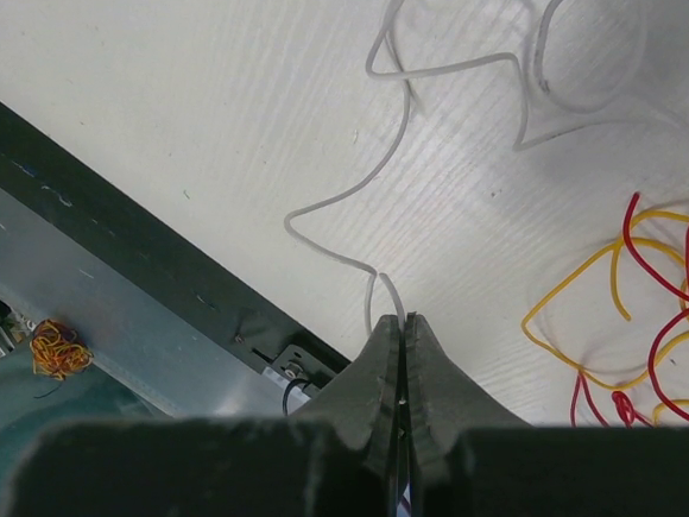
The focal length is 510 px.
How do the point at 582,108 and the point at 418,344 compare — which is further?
the point at 582,108

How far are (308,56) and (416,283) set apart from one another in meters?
0.113

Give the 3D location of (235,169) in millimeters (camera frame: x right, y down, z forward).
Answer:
(-52, -43, 258)

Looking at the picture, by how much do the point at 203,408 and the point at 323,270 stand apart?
161 mm

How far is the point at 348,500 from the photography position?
0.150 feet

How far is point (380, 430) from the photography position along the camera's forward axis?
0.071 metres

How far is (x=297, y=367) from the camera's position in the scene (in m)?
0.380

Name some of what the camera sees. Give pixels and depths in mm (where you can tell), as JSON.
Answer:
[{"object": "black rail", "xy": [83, 197], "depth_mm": 379}, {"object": "thin white cable", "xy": [387, 161]}]

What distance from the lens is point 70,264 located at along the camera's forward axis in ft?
1.662

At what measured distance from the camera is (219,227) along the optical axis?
0.307 meters

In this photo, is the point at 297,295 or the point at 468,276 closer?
the point at 468,276

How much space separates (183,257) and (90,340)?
1.311 feet

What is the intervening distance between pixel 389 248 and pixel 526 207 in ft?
0.247

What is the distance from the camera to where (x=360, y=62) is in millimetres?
175

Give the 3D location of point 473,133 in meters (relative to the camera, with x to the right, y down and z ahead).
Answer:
(0.044, -0.042, 0.170)

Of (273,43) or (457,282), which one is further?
(457,282)

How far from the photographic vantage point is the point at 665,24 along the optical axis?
0.386ft

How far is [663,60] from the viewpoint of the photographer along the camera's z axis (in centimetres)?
12.3
